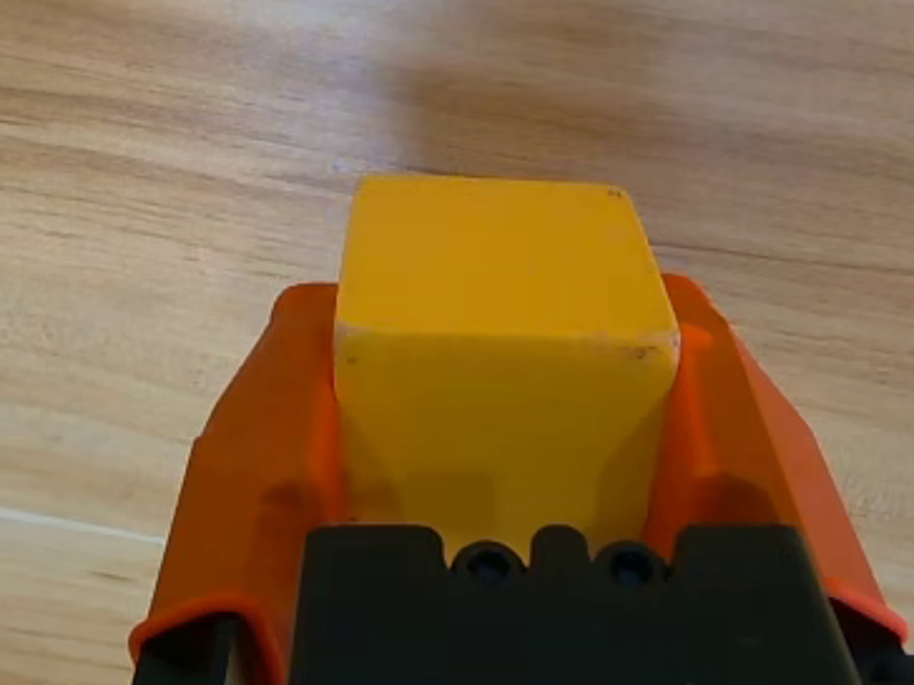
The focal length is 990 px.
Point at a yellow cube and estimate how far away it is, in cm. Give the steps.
Position in the image: (505, 322)
Endpoints: (334, 360), (675, 376)
Span in the image = √((675 − 334)² + (376 − 360)²) = 341 px
Actual span ≈ 3.9 cm
Depth = focal length × actual span / span in the image = 990 × 3.9 / 341 = 11.3 cm
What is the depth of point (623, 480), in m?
0.122
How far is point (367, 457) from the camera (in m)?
0.120
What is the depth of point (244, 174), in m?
0.194
